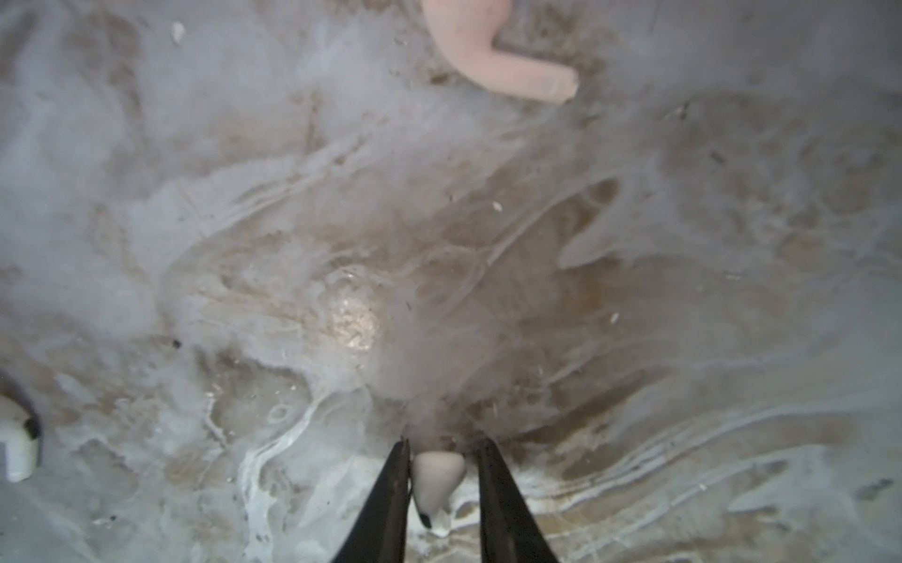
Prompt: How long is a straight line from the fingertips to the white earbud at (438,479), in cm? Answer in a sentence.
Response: From the fingertips, the distance to the white earbud at (438,479) comes to 0.5 centimetres.

